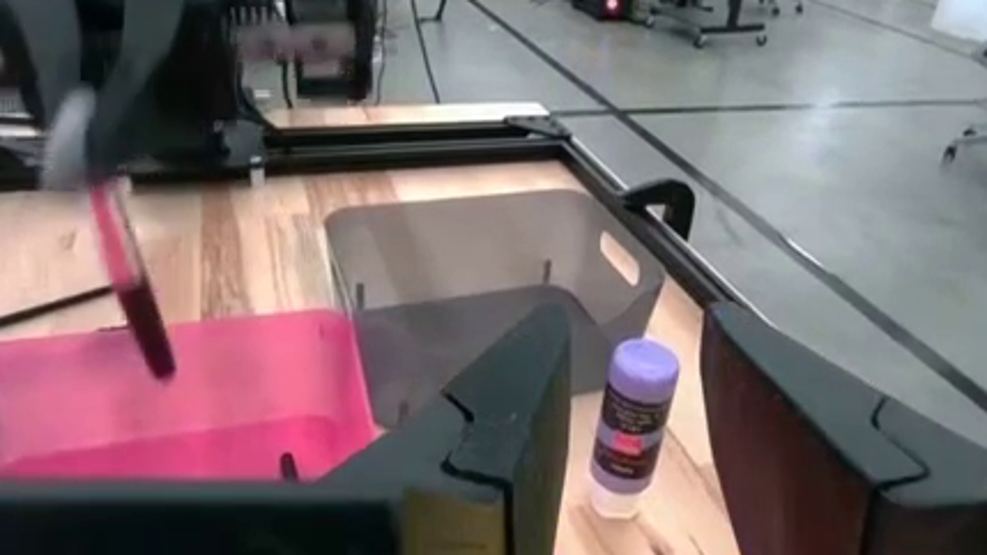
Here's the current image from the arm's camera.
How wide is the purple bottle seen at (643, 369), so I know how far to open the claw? around 3.2 centimetres
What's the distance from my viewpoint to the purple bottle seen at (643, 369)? around 35.7 centimetres
